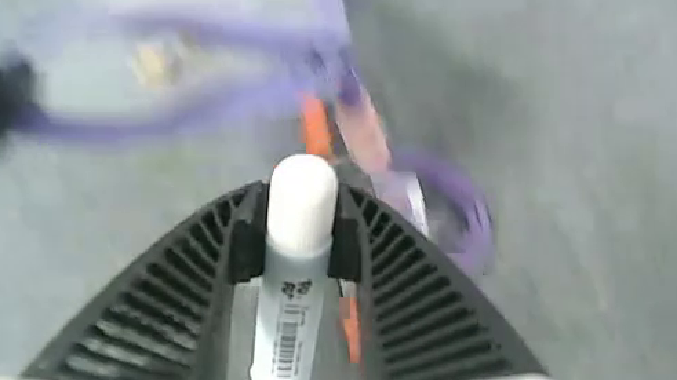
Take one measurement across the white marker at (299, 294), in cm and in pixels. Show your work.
Real size ≈ 1.3 cm
Edge pixels: (259, 289), (322, 297)
Size in pixels = √((322 - 259)² + (297 - 289)²) = 64 px
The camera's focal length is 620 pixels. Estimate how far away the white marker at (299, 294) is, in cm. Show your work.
Distance = focal length × real size / size in pixels = 620 × 1.3 / 64 = 12.6 cm
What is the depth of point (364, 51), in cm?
36.7
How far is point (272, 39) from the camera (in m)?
0.209
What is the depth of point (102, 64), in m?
0.417
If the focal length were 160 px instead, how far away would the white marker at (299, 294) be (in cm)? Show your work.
Distance = focal length × real size / size in pixels = 160 × 1.3 / 64 = 3.2 cm
